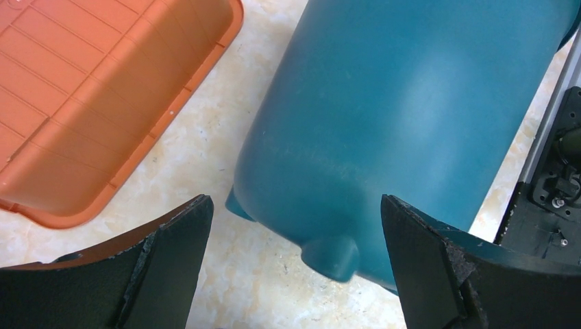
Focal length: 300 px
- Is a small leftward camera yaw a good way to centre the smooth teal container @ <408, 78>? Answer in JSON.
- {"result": "no"}
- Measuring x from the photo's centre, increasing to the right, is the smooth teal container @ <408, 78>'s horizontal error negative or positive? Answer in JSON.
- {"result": "positive"}
